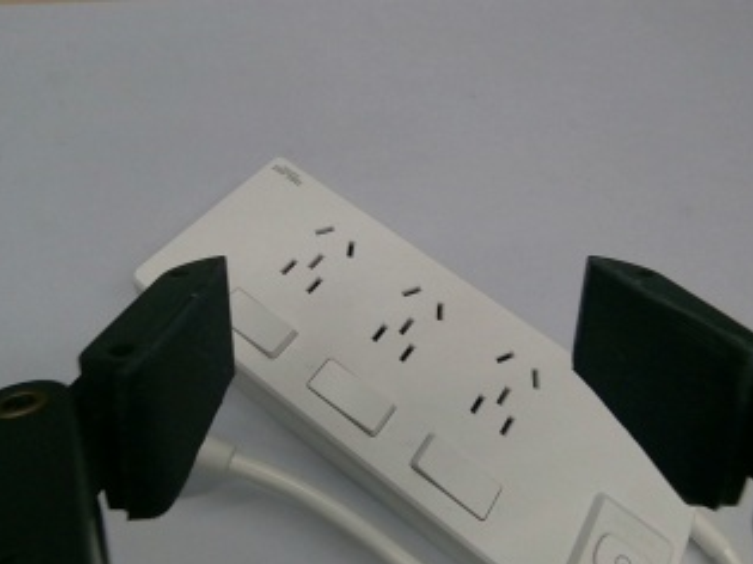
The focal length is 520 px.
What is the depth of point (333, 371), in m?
0.18
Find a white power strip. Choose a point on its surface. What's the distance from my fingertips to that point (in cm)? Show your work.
Where the fingertips would meet: pixel (416, 296), depth ≈ 11.2 cm
White power strip: pixel (438, 400), depth ≈ 18.6 cm
Ahead = object depth − fingertip depth = 18.6 − 11.2 = 7.4 cm
Right of the fingertips ≈ 1.4 cm
Down from the fingertips ≈ 3.9 cm
Total distance = √(ahead² + right² + down²) = √(7.4² + 1.4² + 3.9²) = 8.5 cm
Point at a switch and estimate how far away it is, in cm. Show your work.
Location: (357, 400)
Edges: (320, 371), (386, 422)
Apparent span = √((386 − 320)² + (422 − 371)²) = 83 px
Physical span ≈ 2.9 cm
Depth = focal length × physical span ÷ apparent span = 520 × 2.9 ÷ 83 = 18.2 cm
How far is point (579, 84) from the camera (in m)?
0.34
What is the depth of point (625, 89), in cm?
34.2
